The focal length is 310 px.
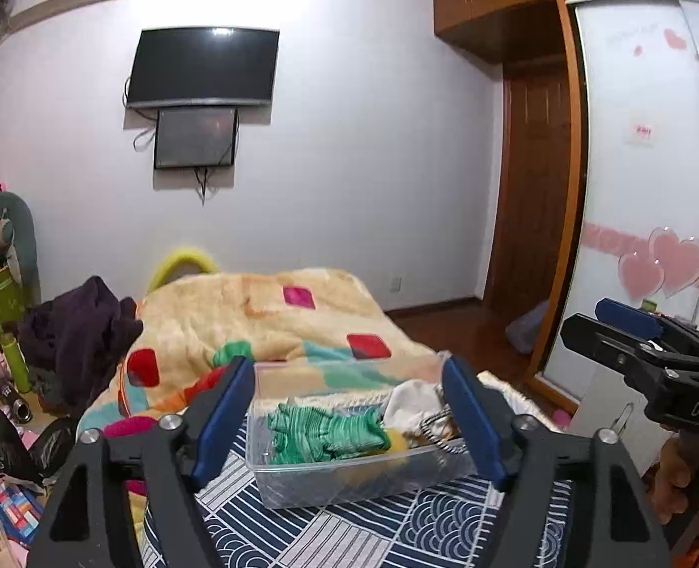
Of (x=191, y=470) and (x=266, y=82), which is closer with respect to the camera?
(x=191, y=470)

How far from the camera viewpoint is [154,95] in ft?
3.27

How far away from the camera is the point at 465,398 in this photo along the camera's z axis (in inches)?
3.91

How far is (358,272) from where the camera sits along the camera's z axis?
1869 mm

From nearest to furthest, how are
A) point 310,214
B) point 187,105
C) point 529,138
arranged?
point 187,105, point 310,214, point 529,138

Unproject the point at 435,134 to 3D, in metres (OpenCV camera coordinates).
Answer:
(0.562, -0.978, 1.800)

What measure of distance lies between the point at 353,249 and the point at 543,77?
188.2 centimetres

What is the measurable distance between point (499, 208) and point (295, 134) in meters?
1.60

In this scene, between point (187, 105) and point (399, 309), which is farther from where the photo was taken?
point (399, 309)

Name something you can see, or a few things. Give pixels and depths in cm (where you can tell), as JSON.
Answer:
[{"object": "clear box", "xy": [349, 482]}, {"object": "white cloth", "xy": [411, 399], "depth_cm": 29.6}, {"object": "blue patterned bedcover", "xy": [349, 547]}]

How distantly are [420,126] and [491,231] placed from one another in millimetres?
1014

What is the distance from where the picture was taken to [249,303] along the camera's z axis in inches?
30.12

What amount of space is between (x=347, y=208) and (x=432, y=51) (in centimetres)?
128.2

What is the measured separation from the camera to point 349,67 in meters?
1.42

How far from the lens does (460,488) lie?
253 millimetres

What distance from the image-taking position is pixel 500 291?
2214 mm

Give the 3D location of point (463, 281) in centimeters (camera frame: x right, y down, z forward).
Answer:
(90.8, -1.9, 233.8)

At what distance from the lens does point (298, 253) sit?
1.66m
